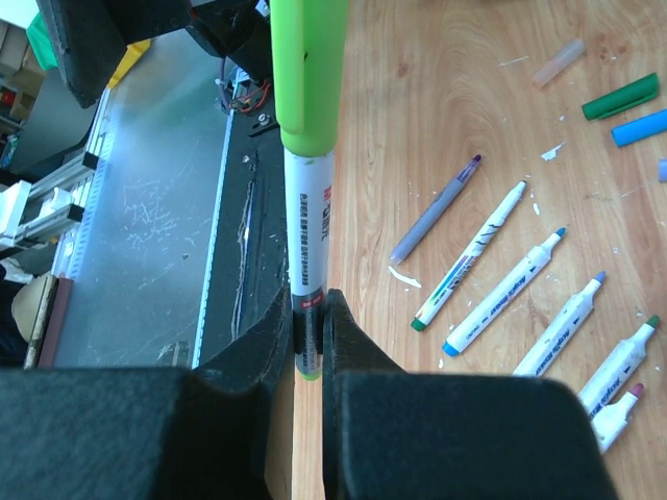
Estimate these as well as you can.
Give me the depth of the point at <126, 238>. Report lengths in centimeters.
60.2 cm.

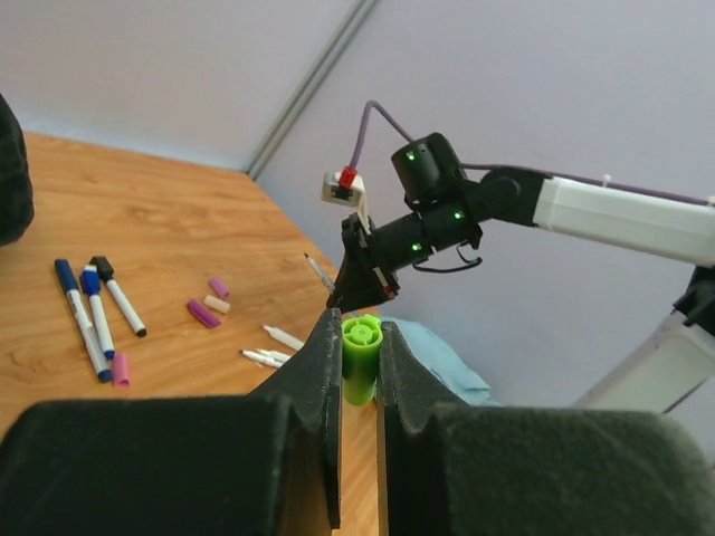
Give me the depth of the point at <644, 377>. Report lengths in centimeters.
43.9 cm.

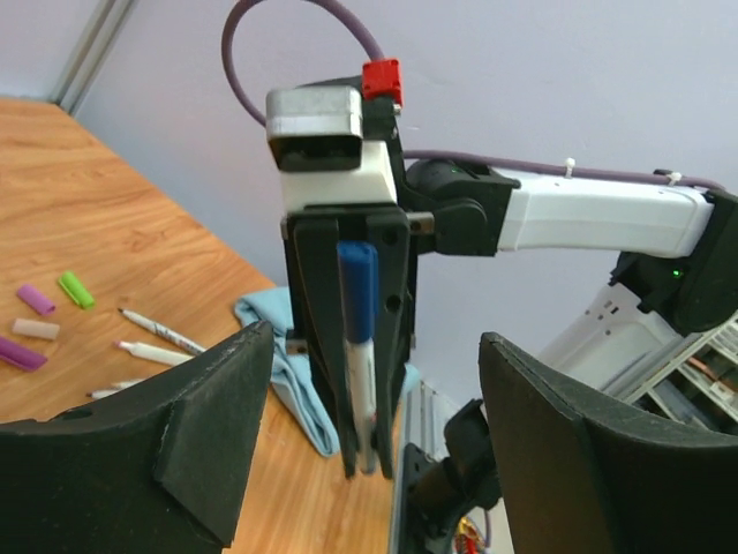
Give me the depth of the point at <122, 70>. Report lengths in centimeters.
71.8 cm.

